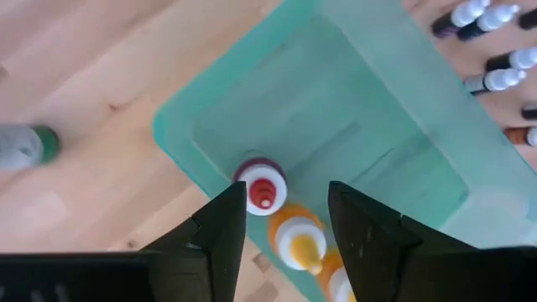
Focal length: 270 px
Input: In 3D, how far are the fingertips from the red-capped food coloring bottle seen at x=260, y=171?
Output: I estimate 4 cm.
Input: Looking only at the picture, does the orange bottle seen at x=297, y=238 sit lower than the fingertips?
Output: Yes.
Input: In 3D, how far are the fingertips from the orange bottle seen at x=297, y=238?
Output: I estimate 5 cm.
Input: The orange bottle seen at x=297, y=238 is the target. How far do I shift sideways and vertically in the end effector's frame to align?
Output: Go 1 cm right and 4 cm down.
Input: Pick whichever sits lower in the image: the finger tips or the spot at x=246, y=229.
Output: The spot at x=246, y=229 is lower in the image.
